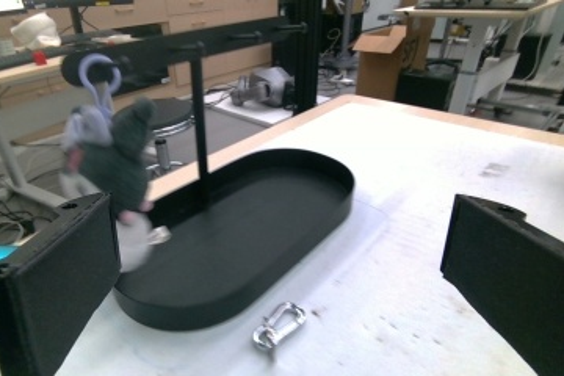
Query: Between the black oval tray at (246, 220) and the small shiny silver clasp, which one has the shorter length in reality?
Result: the small shiny silver clasp
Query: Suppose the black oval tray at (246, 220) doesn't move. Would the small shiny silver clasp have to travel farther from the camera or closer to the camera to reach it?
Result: farther
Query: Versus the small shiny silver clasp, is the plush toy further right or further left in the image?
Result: left
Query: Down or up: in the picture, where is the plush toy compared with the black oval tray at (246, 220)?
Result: up
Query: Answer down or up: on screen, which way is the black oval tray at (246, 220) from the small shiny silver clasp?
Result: up
